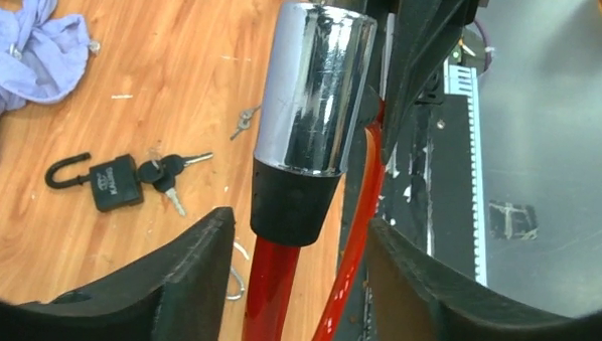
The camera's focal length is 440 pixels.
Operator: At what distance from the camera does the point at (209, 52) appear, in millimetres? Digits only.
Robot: 588
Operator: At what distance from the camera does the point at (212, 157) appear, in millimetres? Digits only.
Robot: 524
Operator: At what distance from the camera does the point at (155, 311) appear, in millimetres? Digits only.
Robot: 72
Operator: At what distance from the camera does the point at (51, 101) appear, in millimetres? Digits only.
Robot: 517
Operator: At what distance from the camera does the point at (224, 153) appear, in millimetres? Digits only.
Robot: 527
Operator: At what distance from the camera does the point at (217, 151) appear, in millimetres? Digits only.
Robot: 528
